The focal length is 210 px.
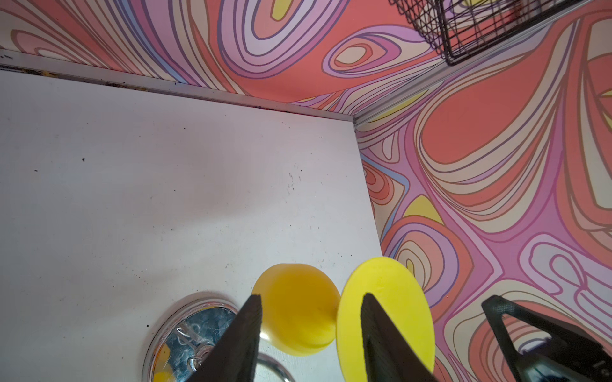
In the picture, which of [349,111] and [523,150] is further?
[349,111]

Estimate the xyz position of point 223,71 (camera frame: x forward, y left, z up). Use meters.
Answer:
(0.417, 0.164, 0.214)

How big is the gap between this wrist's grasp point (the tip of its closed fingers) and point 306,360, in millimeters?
460

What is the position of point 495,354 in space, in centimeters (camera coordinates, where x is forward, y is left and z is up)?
(53.8, -47.3, -39.2)

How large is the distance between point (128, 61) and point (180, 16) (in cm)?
12.4

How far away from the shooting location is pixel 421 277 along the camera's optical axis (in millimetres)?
665

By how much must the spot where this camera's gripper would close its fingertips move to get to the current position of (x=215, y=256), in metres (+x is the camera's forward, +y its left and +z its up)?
(0.285, 0.162, -0.062)

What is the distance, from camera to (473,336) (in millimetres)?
573

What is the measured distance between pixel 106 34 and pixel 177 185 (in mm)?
215

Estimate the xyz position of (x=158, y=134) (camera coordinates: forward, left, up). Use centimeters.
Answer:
(35.9, 25.1, 8.5)

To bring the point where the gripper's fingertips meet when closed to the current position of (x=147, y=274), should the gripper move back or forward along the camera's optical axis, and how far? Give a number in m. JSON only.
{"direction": "forward", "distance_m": 0.221}

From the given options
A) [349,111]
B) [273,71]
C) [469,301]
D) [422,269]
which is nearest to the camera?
[273,71]

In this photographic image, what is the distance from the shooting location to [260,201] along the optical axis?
456mm

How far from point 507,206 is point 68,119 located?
2.732ft

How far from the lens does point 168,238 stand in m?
0.340

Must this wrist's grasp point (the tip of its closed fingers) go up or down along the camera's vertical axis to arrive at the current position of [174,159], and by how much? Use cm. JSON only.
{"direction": "up", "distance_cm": 9.8}

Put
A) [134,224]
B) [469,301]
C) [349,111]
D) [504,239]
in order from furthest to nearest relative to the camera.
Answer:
[349,111]
[469,301]
[504,239]
[134,224]

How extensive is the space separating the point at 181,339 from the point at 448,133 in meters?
0.718

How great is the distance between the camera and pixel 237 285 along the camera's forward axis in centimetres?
39.2

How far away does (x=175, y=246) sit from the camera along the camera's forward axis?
34.3 centimetres

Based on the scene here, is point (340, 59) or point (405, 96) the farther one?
point (405, 96)

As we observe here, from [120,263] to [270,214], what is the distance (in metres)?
0.251

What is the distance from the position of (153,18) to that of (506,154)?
71.7cm

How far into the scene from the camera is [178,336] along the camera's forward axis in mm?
314

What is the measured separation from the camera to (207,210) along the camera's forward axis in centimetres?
38.6

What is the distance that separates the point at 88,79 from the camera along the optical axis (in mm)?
323

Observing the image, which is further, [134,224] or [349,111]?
[349,111]
